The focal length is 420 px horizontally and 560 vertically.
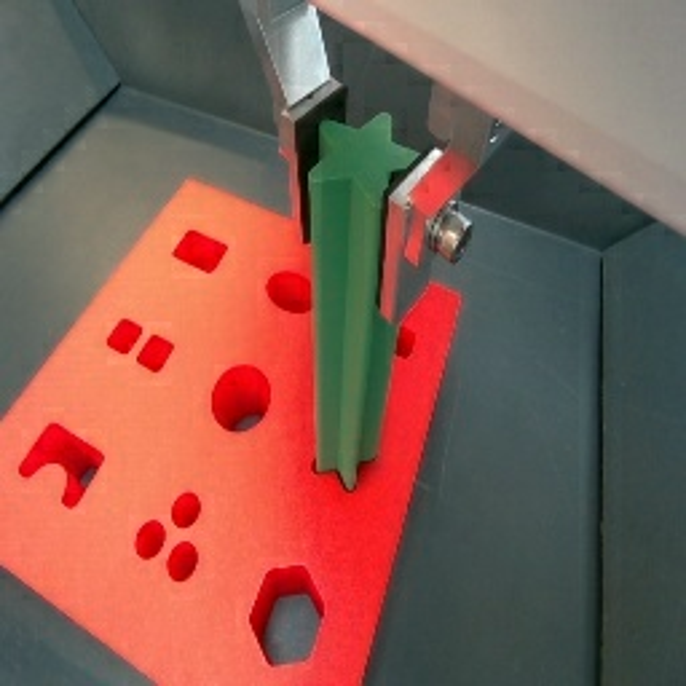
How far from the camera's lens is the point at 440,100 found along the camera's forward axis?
0.100 m

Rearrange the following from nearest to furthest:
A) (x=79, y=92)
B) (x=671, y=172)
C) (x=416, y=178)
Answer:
(x=671, y=172) → (x=416, y=178) → (x=79, y=92)

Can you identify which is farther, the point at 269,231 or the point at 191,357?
the point at 269,231

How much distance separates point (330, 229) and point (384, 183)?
2.1 centimetres

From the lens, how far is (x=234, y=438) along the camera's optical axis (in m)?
0.242

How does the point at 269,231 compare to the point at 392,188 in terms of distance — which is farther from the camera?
the point at 269,231

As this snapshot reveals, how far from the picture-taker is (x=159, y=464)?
23.4 centimetres

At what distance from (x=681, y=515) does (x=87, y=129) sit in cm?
57.2

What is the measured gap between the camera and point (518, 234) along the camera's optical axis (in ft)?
1.294

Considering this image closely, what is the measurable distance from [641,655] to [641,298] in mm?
196

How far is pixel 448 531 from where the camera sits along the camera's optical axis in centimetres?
27.2

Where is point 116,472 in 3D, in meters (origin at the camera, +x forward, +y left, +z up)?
(0.231, 0.122, -0.054)

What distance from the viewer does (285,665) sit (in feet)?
0.631

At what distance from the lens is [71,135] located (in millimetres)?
445

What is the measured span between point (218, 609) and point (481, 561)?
162 millimetres

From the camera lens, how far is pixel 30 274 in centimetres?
35.9

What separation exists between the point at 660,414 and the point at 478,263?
162 millimetres

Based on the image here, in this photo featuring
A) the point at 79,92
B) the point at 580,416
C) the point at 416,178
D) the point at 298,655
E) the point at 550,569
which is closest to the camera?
the point at 416,178

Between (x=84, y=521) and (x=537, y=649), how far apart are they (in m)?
0.261

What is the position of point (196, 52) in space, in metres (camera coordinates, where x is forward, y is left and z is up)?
(0.425, 0.142, 0.223)

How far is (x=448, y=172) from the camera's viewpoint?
108mm

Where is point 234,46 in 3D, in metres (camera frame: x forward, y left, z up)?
(0.404, 0.098, 0.216)

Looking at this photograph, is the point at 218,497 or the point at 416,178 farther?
the point at 218,497
